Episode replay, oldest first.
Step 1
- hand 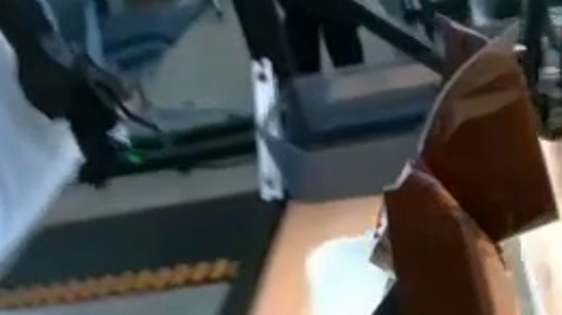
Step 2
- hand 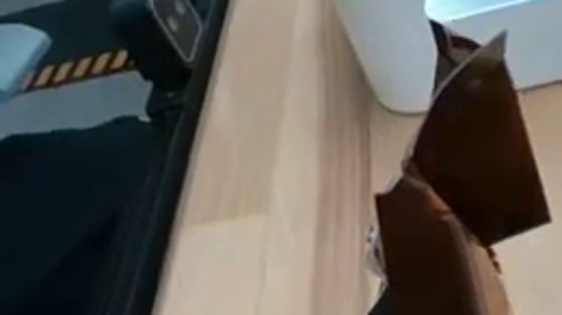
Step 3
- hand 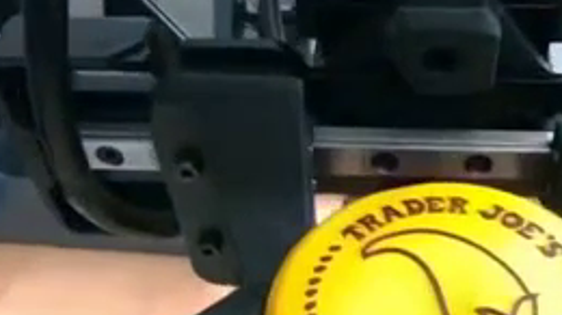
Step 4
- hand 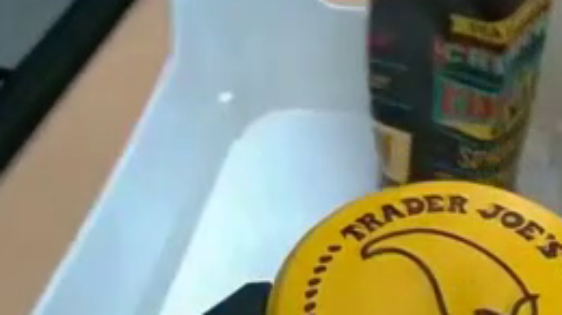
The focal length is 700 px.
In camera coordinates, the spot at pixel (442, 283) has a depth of 9 cm.
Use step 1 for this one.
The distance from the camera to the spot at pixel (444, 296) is 8 cm.
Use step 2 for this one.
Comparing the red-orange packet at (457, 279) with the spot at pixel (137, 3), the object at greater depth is the spot at pixel (137, 3).
